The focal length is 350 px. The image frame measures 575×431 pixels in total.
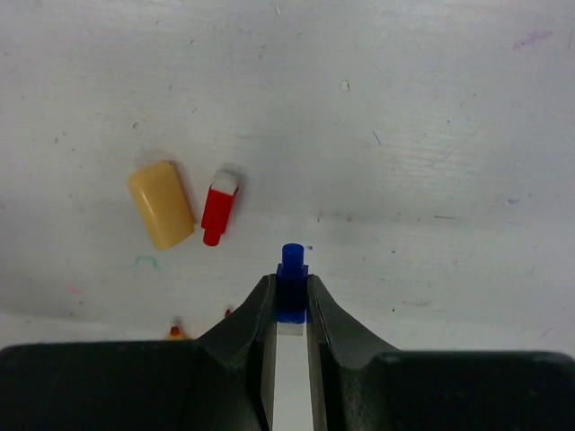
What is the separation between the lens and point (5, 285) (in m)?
0.226

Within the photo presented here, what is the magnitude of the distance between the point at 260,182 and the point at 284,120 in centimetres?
3.3

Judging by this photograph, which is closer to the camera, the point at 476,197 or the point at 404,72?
the point at 404,72

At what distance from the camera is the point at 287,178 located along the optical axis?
6.91 inches

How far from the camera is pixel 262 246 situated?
19.5cm

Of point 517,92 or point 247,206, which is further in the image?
point 247,206

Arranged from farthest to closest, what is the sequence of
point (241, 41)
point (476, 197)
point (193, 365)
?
point (476, 197)
point (241, 41)
point (193, 365)

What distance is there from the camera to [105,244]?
20.4 centimetres

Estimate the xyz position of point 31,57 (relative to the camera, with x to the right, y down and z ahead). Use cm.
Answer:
(-11.9, -7.4, 15.9)

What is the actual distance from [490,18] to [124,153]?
0.173 metres

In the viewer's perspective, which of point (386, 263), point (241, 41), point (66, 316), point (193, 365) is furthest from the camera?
point (66, 316)

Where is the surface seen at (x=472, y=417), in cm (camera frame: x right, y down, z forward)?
(1.8, 2.0, 3.5)

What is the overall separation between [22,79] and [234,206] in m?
0.115

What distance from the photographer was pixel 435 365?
3.7cm

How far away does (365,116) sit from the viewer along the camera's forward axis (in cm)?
15.9

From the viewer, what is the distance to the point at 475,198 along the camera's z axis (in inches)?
6.79

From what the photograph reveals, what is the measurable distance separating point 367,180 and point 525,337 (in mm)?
142

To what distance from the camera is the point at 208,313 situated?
22.2 cm

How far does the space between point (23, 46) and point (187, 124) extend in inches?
3.08

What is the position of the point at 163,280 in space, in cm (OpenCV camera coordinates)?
(-7.9, 3.6, 21.3)

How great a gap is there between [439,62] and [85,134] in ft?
0.551

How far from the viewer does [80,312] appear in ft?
0.758

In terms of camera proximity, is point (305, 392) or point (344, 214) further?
point (305, 392)
